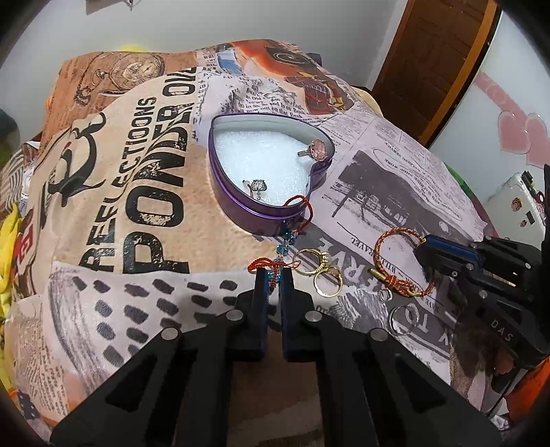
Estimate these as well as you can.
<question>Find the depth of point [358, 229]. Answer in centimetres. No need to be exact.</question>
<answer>15 centimetres</answer>
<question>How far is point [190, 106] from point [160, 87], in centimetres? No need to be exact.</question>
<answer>7 centimetres</answer>
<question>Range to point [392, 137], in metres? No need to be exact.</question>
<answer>0.24 metres</answer>
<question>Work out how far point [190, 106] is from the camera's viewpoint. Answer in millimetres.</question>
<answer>189 millimetres</answer>
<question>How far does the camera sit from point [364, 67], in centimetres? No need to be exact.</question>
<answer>152 centimetres</answer>
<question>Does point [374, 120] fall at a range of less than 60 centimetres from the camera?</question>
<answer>yep</answer>
